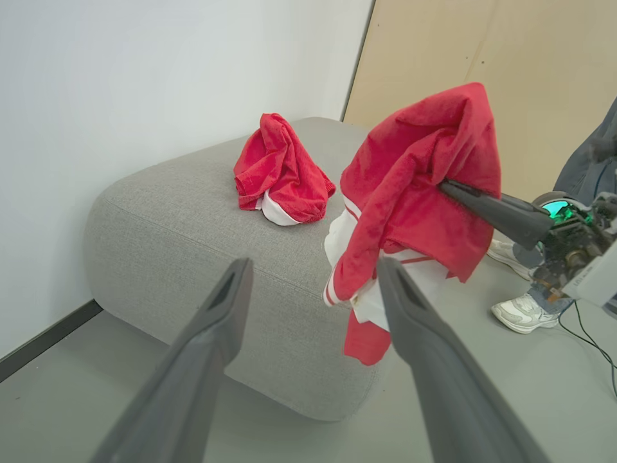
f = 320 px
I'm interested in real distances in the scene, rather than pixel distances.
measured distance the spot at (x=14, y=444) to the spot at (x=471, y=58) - 175.9 cm
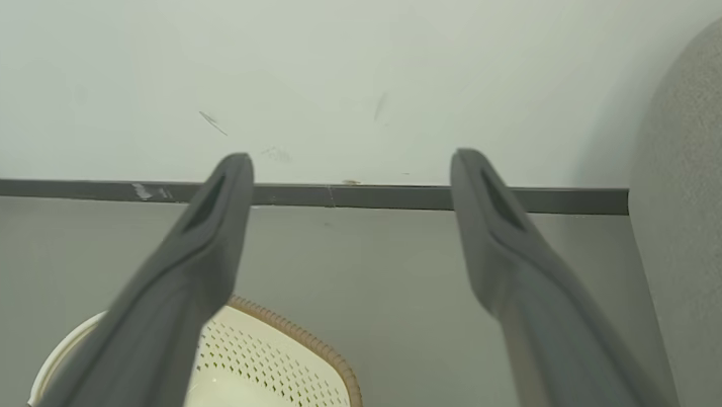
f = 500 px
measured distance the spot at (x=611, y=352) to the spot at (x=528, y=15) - 48.3 cm
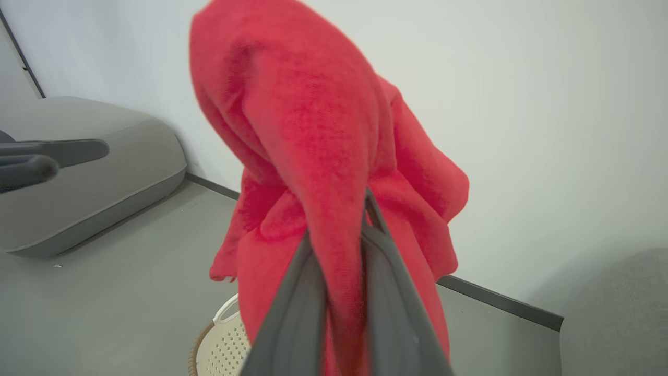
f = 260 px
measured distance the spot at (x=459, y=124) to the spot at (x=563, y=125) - 14.1 cm
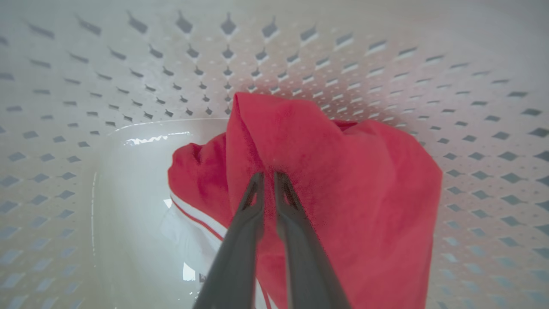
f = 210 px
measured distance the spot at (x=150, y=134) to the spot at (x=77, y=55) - 7.1 cm
